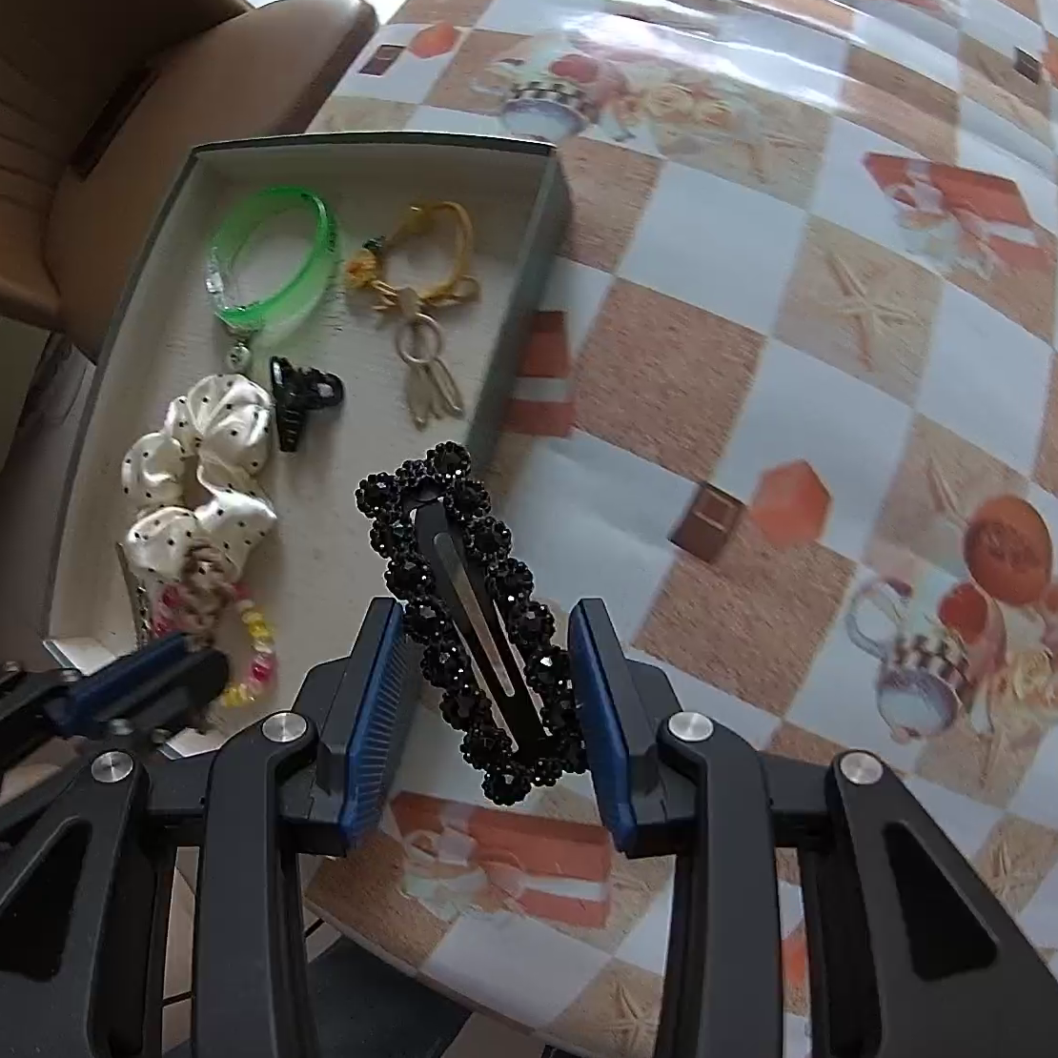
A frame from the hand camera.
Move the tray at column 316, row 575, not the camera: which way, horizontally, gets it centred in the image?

right

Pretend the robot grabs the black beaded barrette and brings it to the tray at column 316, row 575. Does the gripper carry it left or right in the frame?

left

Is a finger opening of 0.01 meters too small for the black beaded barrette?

yes

